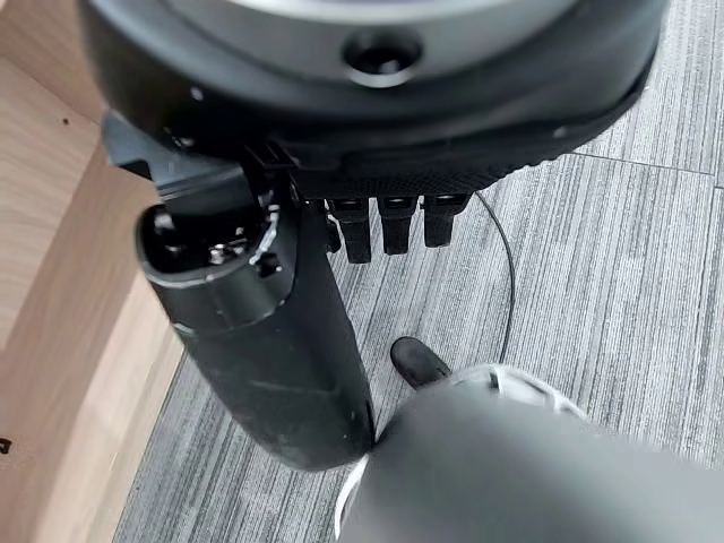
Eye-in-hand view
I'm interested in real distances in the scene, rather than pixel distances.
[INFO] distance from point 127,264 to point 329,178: 43 centimetres.
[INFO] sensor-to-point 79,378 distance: 38 centimetres.
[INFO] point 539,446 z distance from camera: 8 centimetres.
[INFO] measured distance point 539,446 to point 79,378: 48 centimetres.
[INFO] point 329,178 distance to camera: 6 centimetres.
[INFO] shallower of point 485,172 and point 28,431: Point 485,172.
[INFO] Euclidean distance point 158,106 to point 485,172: 5 centimetres.
